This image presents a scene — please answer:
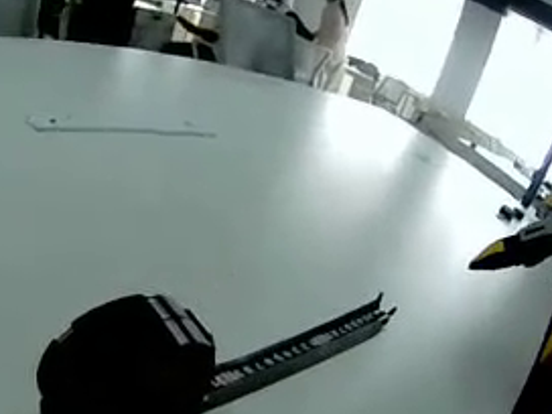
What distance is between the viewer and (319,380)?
0.304 meters

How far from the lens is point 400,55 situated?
232.48 inches

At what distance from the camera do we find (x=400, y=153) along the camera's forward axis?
1.175 m

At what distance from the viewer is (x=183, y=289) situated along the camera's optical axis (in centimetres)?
33.0

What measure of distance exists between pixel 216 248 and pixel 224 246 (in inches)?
0.44

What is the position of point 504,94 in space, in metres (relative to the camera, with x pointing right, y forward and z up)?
(3.071, 4.932, 1.447)

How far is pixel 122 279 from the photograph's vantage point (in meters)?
0.311

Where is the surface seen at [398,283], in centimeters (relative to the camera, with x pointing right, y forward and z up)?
(14.9, 49.3, -8.7)

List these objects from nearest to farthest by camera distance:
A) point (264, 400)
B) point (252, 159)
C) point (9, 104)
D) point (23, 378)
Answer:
1. point (23, 378)
2. point (264, 400)
3. point (9, 104)
4. point (252, 159)

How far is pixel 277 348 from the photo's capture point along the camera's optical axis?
1.000 feet

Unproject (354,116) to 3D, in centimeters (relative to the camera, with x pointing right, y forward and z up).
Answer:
(26.1, 135.9, 28.8)

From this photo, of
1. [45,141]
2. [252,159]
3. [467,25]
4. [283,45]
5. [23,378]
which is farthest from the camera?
[467,25]

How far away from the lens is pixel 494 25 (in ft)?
16.131

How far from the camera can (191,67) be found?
1.111m

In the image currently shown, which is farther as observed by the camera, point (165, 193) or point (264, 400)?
point (165, 193)

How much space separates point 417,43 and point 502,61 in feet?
4.341

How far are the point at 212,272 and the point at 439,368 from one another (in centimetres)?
24.2

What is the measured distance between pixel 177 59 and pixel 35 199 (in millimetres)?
899

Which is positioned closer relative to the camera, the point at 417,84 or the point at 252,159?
the point at 252,159

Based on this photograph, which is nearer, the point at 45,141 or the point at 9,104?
the point at 45,141

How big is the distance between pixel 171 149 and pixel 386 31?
6.363 meters

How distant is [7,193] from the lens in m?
0.339

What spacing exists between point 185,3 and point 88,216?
14.054 ft
